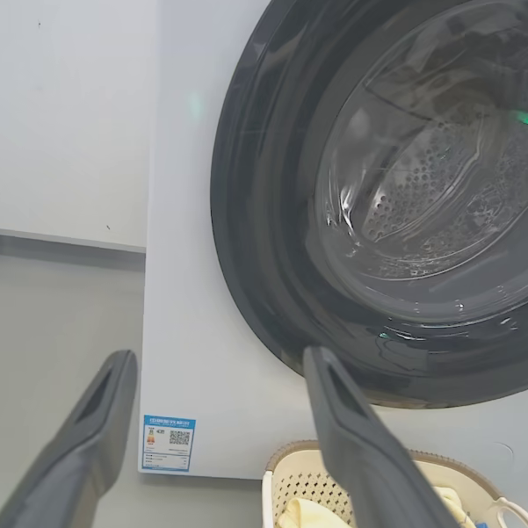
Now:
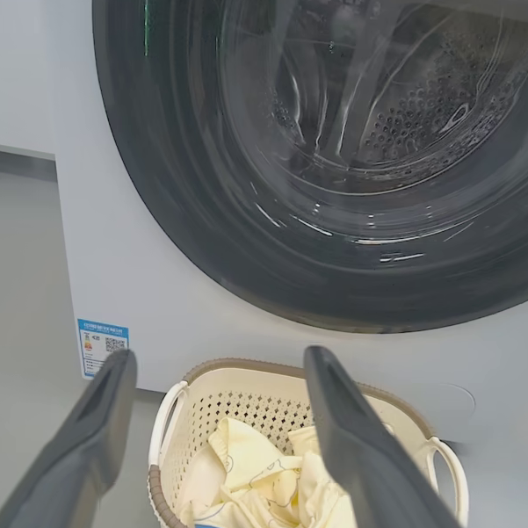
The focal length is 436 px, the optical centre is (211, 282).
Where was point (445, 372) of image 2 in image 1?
[489, 430]
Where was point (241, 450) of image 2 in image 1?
out of view
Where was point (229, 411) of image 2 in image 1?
[297, 492]
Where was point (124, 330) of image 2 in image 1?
[191, 422]
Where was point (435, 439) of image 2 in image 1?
[503, 500]
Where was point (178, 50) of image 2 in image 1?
[283, 176]
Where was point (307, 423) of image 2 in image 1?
hidden
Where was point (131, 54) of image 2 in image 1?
[246, 182]
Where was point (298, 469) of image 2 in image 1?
out of view
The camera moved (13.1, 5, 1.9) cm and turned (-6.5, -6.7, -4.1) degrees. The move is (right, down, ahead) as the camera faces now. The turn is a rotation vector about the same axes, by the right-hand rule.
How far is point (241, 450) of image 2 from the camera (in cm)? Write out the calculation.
Match in image 1: out of view, so can't triangulate
Estimated depth ≈ 50.8 cm
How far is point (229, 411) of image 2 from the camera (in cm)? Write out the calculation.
Match in image 1: (297, 492)
Lens distortion: small
With the camera's turn undone = (297, 492) rotated by (6.5, 6.7, 4.1) degrees = (333, 446)
Shift in x = 333 - 229 = 104 px
Pixels from centre = 333 - 211 = 122 px
Depth = (focal length * move right - pixels from centre * move ahead) / shift = (436 * 13.1 - 122 * 1.9) / 104 = (5711.6 - 231.8) / 104 = 5479.8 / 104 = 52.7 cm
